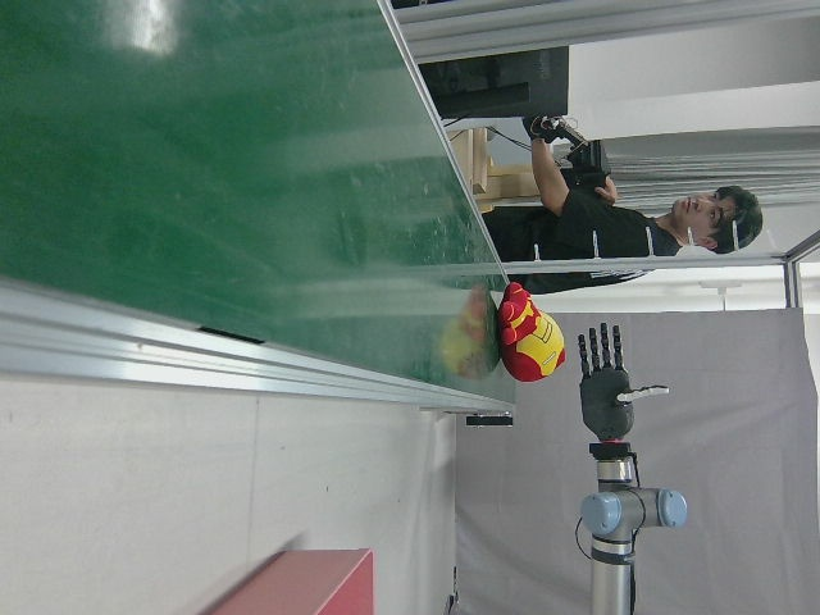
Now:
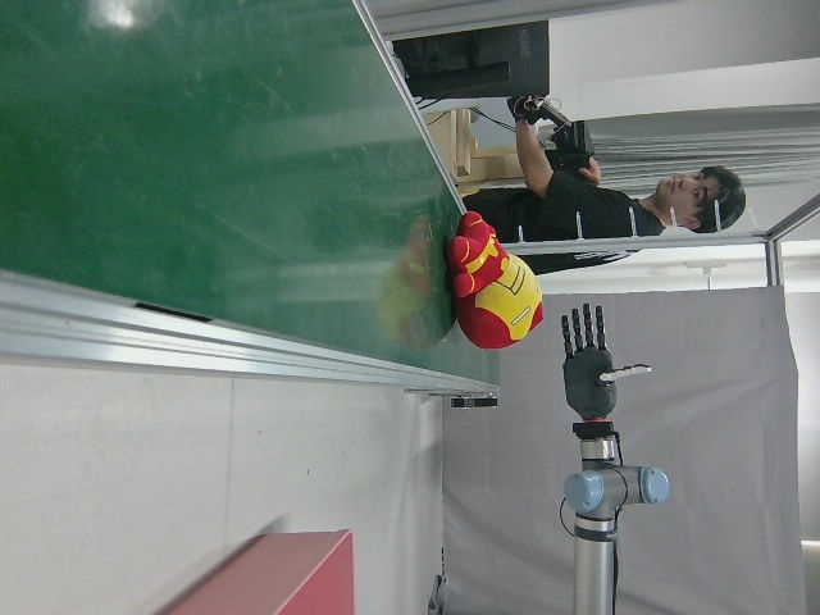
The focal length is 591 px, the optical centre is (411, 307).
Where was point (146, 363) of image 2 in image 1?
[206, 386]
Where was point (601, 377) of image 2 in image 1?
[618, 397]
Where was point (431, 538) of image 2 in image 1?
[444, 557]
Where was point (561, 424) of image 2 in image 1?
[577, 444]
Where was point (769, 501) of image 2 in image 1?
[789, 526]
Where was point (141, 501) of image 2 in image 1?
[169, 517]
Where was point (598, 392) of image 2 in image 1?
[616, 413]
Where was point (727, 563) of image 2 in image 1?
[745, 588]
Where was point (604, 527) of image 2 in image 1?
[621, 550]
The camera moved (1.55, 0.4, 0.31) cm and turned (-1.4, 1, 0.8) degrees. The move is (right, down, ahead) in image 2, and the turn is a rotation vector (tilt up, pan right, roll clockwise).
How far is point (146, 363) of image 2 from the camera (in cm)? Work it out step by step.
Match in image 1: (206, 386)
Lens distortion: small
Corrected for the turn = (206, 386) rotated by (1.4, -1, -0.8) degrees = (196, 375)
Disparity in x = 196 − 146 = 50 px
Pixels from centre = 196 − 411 = -215 px
Depth = (focal length × move right − pixels from centre × move ahead) ÷ disparity = (591 × 1.55 − (-215) × 0.31) ÷ 50 = (916.05 − (-66.65)) ÷ 50 = 982.7 ÷ 50 = 19.7 cm
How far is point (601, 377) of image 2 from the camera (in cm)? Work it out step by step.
Match in image 1: (618, 397)
Lens distortion: small
Corrected for the turn = (618, 397) rotated by (1.4, -1, -0.8) degrees = (607, 379)
Disparity in x = 607 − 601 = 6 px, too small to triangulate
Depth by eye ≈ 128.5 cm
